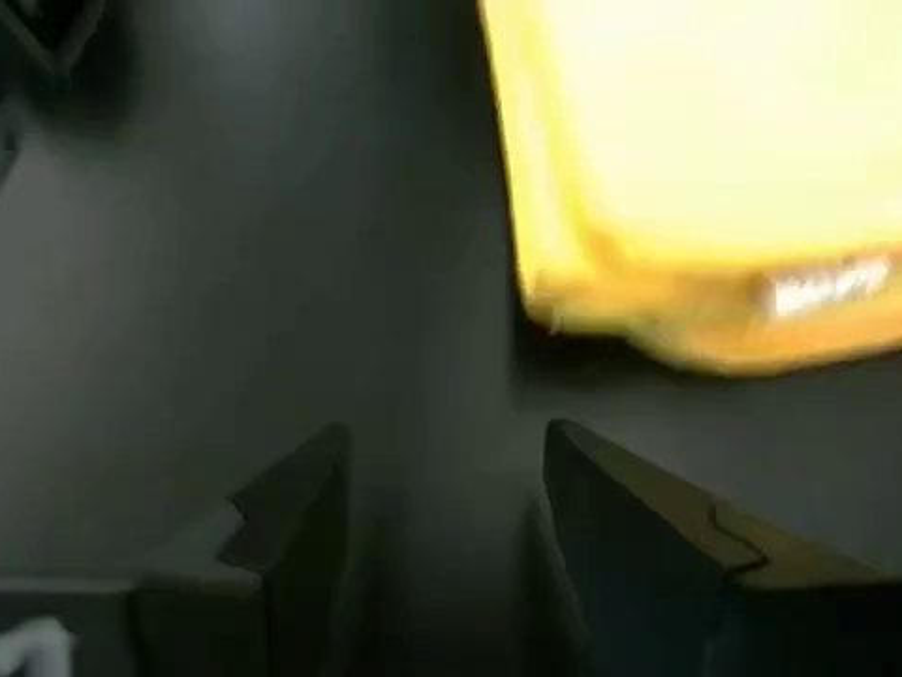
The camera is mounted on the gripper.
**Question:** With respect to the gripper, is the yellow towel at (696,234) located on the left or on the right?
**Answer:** Right.

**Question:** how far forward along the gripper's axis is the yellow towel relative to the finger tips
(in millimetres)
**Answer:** 20 mm.

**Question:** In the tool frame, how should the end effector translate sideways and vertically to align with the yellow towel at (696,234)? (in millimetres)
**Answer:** 48 mm to the right; 34 mm up.

